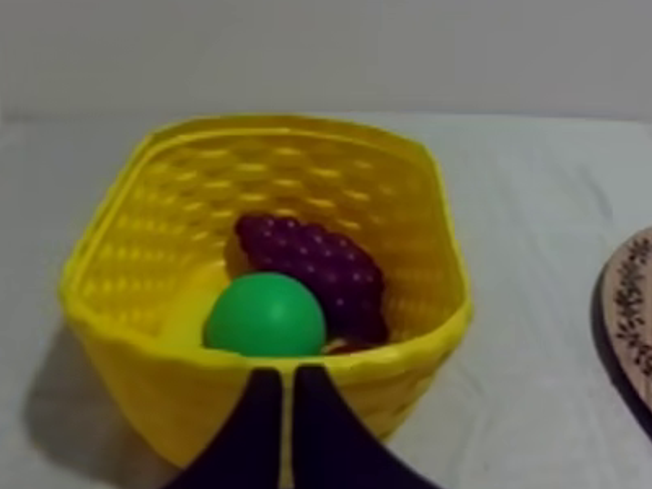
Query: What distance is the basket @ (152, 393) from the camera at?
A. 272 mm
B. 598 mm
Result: A. 272 mm
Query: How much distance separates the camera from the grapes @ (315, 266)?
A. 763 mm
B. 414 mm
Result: B. 414 mm
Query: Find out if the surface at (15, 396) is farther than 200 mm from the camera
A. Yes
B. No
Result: A. Yes
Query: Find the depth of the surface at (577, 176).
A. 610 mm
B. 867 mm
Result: A. 610 mm
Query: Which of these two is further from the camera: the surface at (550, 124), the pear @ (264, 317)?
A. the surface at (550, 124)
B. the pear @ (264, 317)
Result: A. the surface at (550, 124)
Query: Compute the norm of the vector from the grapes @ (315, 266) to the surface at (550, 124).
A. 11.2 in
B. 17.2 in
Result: B. 17.2 in
